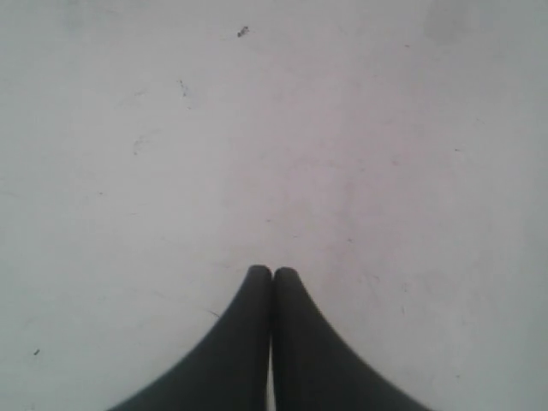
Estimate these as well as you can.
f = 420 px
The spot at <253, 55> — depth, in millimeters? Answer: 225 millimeters from the camera.
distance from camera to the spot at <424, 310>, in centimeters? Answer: Looks like 25.5 centimeters.
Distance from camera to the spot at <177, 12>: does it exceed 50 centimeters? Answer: No.
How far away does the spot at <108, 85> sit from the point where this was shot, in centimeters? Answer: Looks like 20.6 centimeters.
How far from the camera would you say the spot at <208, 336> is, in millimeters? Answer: 81 millimeters, roughly.
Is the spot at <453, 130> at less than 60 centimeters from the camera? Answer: Yes.
